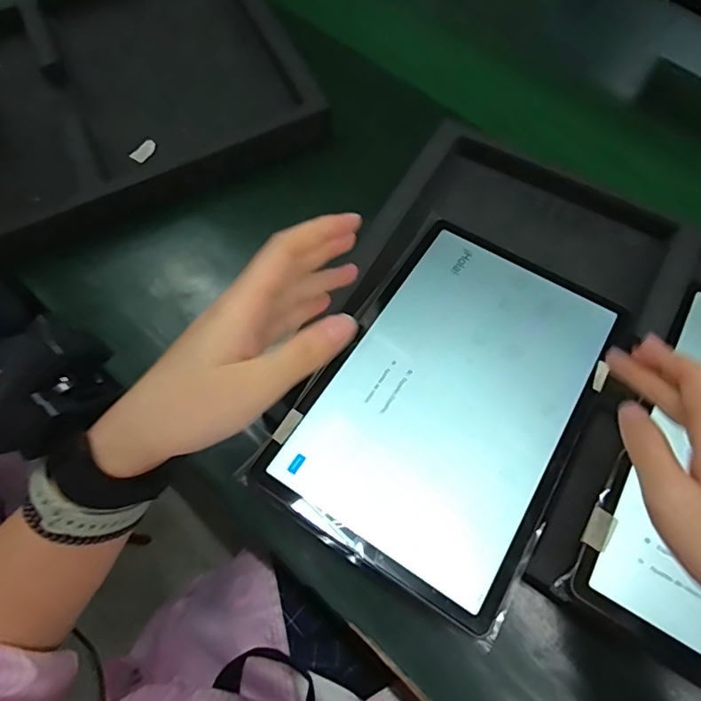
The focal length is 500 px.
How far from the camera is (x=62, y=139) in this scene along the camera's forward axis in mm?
448

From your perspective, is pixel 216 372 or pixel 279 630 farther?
pixel 279 630

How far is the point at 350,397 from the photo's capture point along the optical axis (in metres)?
0.337

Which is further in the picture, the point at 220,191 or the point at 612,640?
the point at 220,191

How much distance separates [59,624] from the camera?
28.7 centimetres

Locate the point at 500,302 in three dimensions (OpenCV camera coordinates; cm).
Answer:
(11.3, -3.6, 37.2)

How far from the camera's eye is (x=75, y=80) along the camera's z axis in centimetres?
48.2

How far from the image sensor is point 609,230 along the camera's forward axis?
400mm

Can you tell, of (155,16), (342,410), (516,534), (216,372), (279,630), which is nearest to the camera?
(216,372)

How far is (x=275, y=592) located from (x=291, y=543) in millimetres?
164

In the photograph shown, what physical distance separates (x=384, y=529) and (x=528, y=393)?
133 millimetres

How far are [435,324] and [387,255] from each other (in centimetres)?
6.7

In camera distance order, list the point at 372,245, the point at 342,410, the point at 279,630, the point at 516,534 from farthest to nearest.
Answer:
the point at 279,630
the point at 372,245
the point at 342,410
the point at 516,534

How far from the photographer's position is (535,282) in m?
0.379

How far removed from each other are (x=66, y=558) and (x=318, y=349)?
19.5 centimetres

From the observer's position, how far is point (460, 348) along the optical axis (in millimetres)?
356

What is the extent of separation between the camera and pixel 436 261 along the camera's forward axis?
0.390 metres

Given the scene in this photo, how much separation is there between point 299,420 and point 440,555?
12.0 centimetres

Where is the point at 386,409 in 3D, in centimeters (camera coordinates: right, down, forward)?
(2.4, 4.0, 33.5)

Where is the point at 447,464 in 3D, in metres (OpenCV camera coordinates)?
(0.063, 0.074, 0.323)

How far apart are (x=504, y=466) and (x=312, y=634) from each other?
27.8 cm

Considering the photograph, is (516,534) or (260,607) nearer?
(516,534)

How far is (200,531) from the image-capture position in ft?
3.339
